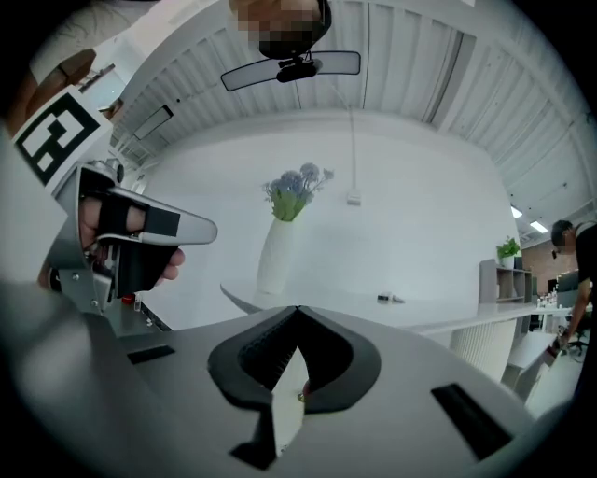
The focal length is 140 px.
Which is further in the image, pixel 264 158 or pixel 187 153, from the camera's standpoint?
pixel 187 153

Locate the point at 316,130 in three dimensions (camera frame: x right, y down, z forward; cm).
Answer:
(17.1, -102.3, 117.1)

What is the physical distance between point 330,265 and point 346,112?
164.2 cm

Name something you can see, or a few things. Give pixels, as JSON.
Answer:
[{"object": "table", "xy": [374, 314]}]

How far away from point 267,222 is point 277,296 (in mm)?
690

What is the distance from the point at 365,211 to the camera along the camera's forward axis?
0.833 metres

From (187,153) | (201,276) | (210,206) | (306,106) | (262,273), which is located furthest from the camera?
(187,153)

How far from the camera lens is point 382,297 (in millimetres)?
547

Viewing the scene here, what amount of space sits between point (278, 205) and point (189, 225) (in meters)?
0.243

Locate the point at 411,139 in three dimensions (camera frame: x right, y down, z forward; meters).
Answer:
(1.083, -0.929, 0.978)

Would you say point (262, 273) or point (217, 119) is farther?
point (217, 119)

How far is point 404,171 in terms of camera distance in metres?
0.881

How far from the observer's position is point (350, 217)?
838mm

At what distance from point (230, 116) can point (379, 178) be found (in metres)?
2.103

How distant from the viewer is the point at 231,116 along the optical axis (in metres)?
1.523

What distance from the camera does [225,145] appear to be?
4.462ft

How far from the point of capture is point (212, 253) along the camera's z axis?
0.932 metres

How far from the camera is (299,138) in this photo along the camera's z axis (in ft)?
3.804
